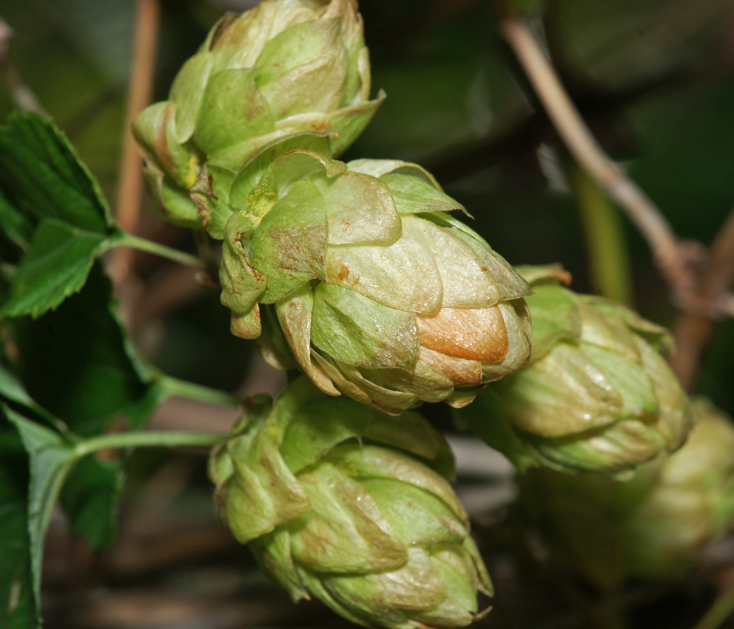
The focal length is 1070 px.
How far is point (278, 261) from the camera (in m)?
0.097
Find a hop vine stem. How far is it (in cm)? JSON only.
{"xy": [597, 156], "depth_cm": 15.8}
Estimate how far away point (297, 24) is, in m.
0.106
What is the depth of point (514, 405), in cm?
11.2
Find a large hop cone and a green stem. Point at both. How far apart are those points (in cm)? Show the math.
Large hop cone: at (365, 279), depth ≈ 9.6 cm
Green stem: at (149, 440), depth ≈ 12.2 cm
Offset in the image plane ≈ 3.0 cm
Depth offset = 12.2 − 9.6 = 2.6 cm
Straight-line distance = √(offset in the image plane² + depth offset²) = √(3.0² + 2.6²) = 4.0 cm
